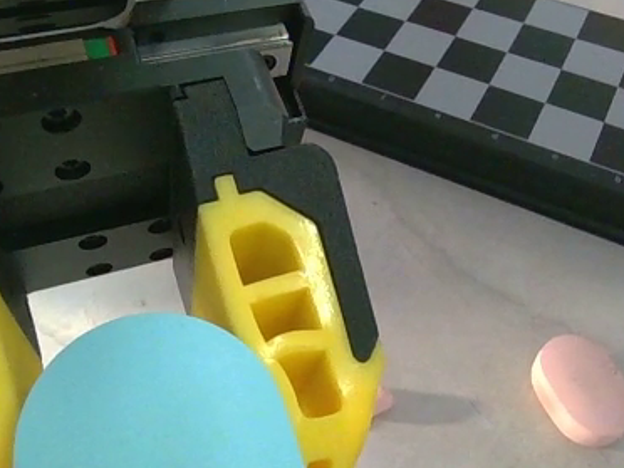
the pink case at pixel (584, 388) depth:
35 cm
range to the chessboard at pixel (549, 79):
47 cm
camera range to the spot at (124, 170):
13 cm
